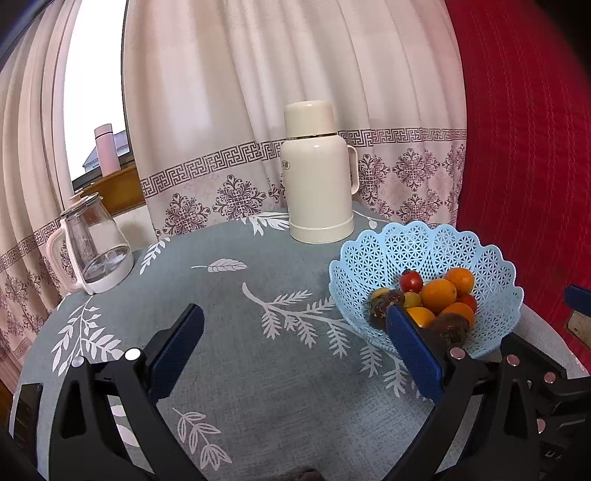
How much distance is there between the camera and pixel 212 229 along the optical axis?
516 mm

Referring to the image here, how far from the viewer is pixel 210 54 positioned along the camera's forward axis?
1.330ft

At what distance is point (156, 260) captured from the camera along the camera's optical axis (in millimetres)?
422

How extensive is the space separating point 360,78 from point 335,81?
0.072m

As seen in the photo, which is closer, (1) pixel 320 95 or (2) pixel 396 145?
(1) pixel 320 95

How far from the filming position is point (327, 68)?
501mm

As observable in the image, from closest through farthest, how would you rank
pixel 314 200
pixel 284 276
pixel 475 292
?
pixel 475 292, pixel 284 276, pixel 314 200

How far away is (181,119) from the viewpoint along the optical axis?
0.467m

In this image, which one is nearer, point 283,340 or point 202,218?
point 283,340

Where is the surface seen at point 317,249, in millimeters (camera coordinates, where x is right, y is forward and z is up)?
(41, 381, -11)

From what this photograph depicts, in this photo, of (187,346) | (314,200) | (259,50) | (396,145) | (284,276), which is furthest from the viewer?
(396,145)

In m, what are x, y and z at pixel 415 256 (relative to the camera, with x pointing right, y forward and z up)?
(0.166, 0.279, -0.019)

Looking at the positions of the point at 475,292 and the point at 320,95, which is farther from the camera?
the point at 320,95

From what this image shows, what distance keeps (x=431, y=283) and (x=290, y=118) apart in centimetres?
31.7

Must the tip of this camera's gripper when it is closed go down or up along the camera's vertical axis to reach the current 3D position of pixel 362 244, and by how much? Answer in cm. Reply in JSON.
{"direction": "up", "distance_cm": 3.2}

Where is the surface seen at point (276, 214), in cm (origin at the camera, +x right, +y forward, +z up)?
(-4.1, 53.4, 6.8)

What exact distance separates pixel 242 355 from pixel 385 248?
0.220 metres

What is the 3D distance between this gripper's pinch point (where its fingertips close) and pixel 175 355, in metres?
0.075

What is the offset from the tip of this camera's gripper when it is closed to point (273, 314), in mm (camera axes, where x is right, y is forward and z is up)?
(-23, 125, -48)

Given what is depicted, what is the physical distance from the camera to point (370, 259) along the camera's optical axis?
0.278m

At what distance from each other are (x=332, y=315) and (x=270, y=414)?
0.420 feet

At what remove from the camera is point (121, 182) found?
493 mm

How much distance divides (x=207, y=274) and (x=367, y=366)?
0.276 m

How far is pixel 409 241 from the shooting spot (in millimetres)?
285

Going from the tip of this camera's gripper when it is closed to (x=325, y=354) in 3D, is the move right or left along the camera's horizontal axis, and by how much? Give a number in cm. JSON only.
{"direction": "right", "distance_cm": 3.1}

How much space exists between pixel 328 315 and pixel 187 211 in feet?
1.582

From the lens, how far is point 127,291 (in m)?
0.332
